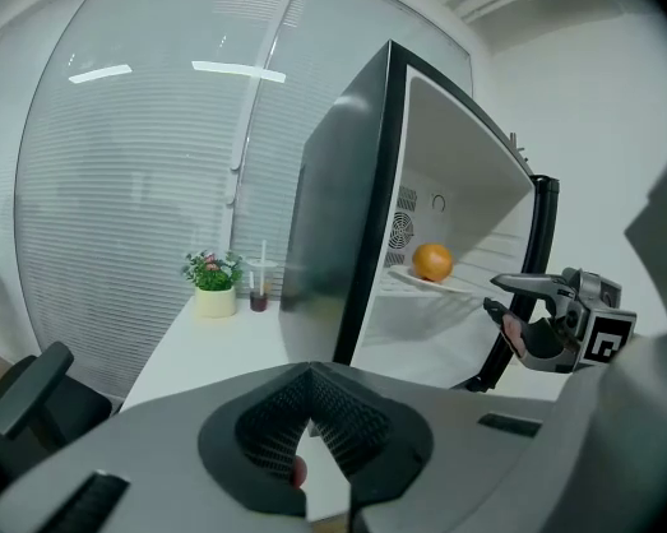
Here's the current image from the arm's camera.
the depth at the spot at x=236, y=92? (in inches) Tell me briefly.
Answer: Roughly 17.6 in from the viewpoint.
Which one is more in the foreground, the spot at x=399, y=223 or the spot at x=277, y=89? Tell me briefly.
Answer: The spot at x=399, y=223, by the look of it.
So how far away from us is the spot at x=138, y=263 in this picture? (in inches) Tell me briefly.
Answer: Around 18.3 in.
what is distance of the spot at x=185, y=140 to the camera
(in inches) Tell me briefly.
Answer: Around 17.2 in.
The spot at x=138, y=263 is how far from the spot at x=384, y=170? (in inches) Tell me briefly.
Answer: They're about 30.2 in apart.
depth check: the spot at x=384, y=170 vs the spot at x=242, y=310, which is farther
Tell me briefly.
Answer: The more distant is the spot at x=242, y=310.
Can you estimate how far the spot at x=399, y=223 is from the spot at x=185, y=140? (in inches) Tell me briefly.
Answer: That's roughly 26.6 in.
